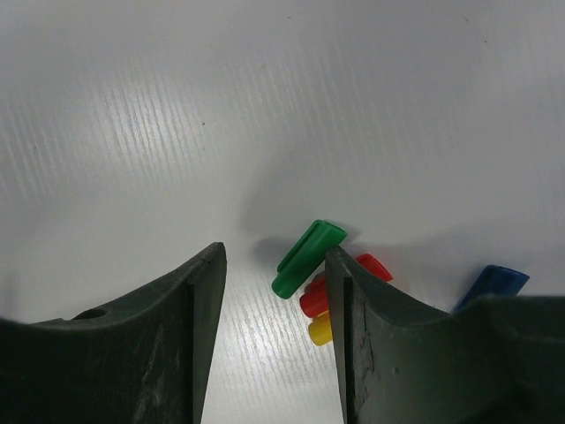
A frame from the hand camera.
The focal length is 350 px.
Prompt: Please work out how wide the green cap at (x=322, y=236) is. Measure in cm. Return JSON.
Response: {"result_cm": 1.4}

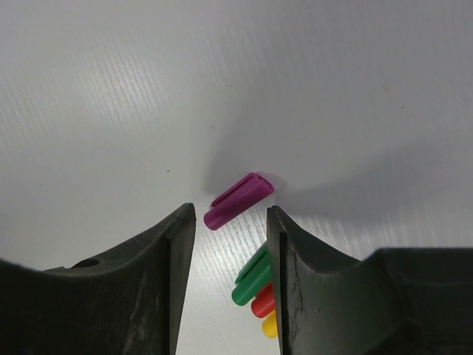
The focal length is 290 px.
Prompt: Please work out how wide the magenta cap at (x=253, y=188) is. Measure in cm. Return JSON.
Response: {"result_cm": 1.4}

